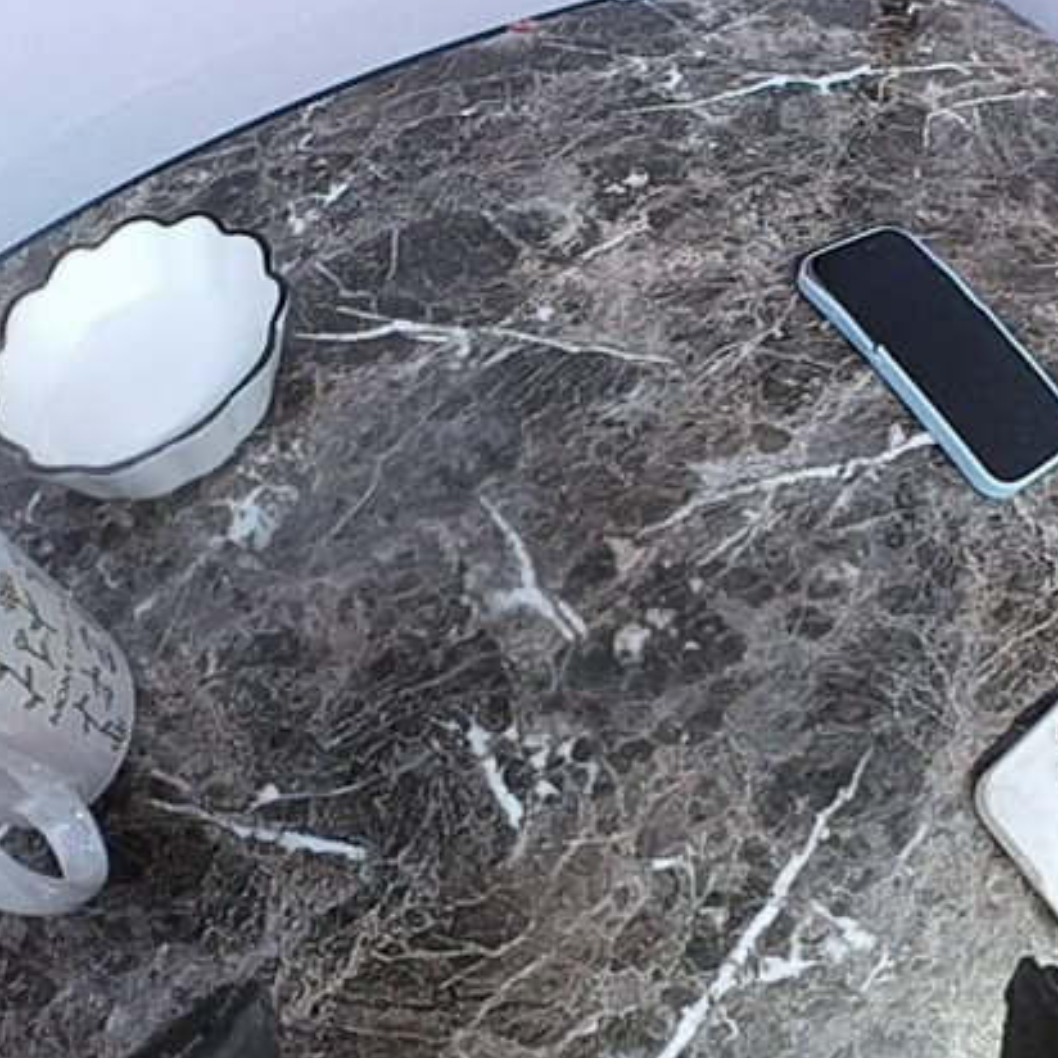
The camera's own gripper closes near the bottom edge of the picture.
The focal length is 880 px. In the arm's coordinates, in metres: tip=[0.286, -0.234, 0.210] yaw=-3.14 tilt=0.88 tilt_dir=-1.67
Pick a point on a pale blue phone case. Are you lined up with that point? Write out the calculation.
Pale blue phone case: pixel (979, 476)
Spot straight below the gripper: (573, 997)
Gap right in the picture ≈ 0.173 m
Gap up in the picture ≈ 0.205 m
Picture right, in the arm's axes = (cos(yaw), sin(yaw)) = (cos(-3.14), sin(-3.14)) = (-1.000, -0.002)
Picture up, in the arm's axes = (-sin(yaw), cos(yaw)) = (0.002, -1.000)
Move = gap right × picture right + gap up × picture up = 0.173 × (-1.000, -0.002) + 0.205 × (0.002, -1.000) = (-0.173, -0.205) m
Goal = tip + move = (0.286, -0.234) + (-0.173, -0.205) = (0.113, -0.439) m
Length of the move = √((-0.173)² + (-0.205)²) = 0.268 m
Lined up (within 0.02 m)? 0.268 ≥ 0.02, so no
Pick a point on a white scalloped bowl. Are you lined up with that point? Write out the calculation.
White scalloped bowl: pixel (127, 376)
Spot straight below the gripper: (573, 997)
Gap right in the picture ≈ -0.206 m
Gap up in the picture ≈ 0.239 m
Picture right, in the arm's axes = (cos(yaw), sin(yaw)) = (cos(-3.14), sin(-3.14)) = (-1.000, -0.002)
Picture up, in the arm's axes = (-sin(yaw), cos(yaw)) = (0.002, -1.000)
Move = gap right × picture right + gap up × picture up = -0.206 × (-1.000, -0.002) + 0.239 × (0.002, -1.000) = (0.206, -0.239) m
Goal = tip + move = (0.286, -0.234) + (0.206, -0.239) = (0.492, -0.473) m
Length of the move = √(0.206² + (-0.239)²) = 0.316 m
Lined up (within 0.02 m)? 0.316 ≥ 0.02, so no
